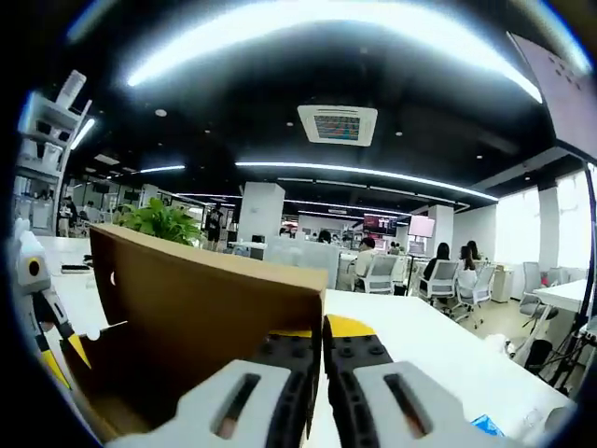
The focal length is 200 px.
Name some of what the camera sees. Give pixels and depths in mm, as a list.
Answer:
- white table (420, 345): 414 mm
- green plant (163, 224): 540 mm
- lid (205, 308): 118 mm

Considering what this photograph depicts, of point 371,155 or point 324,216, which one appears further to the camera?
point 324,216

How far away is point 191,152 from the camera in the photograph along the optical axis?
134.57 inches

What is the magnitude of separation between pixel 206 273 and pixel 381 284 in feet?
8.958

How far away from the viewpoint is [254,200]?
489.3 cm

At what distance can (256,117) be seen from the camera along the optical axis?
2438 millimetres

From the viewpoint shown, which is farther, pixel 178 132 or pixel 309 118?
pixel 178 132

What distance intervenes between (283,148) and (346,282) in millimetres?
2601

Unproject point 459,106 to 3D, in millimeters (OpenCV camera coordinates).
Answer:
(1828, -1529, 1610)

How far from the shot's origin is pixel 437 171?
11.271 feet

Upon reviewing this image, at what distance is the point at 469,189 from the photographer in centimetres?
370.9

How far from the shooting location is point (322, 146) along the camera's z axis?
10.606 feet

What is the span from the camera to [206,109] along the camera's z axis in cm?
214.7

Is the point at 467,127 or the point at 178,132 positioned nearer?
the point at 467,127

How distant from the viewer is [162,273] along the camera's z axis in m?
0.124

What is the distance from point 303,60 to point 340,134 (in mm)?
1264

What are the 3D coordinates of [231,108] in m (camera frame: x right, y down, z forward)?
(-1.165, -1.672, 2.208)

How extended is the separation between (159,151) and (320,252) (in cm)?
455.7
